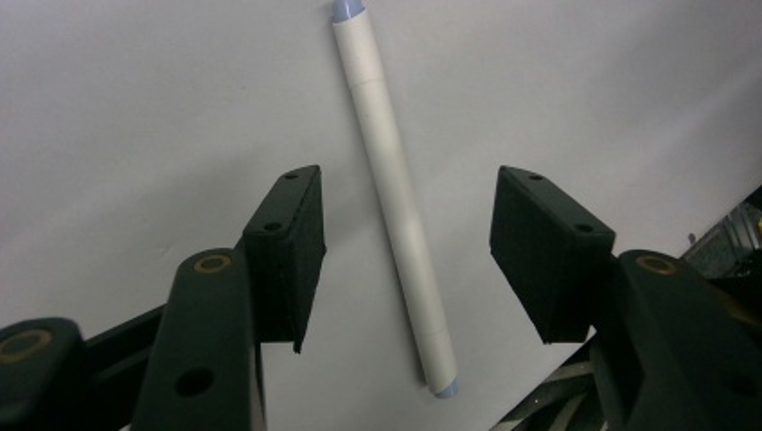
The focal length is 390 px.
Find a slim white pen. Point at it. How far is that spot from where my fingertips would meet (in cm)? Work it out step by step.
Where the fingertips would meet: at (415, 222), depth ≈ 11.2 cm
Slim white pen: at (353, 31), depth ≈ 13.0 cm
Ahead = object depth - fingertip depth = 13.0 - 11.2 = 1.8 cm
Right of the fingertips ≈ -1.9 cm
Down from the fingertips ≈ -6.4 cm
Total distance = sqrt(ahead^2 + right^2 + down^2) = sqrt(1.8^2 + (-1.9)^2 + (-6.4)^2) = 6.9 cm
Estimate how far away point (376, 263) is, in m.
0.149
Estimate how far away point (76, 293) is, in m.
0.124
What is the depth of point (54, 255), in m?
0.121
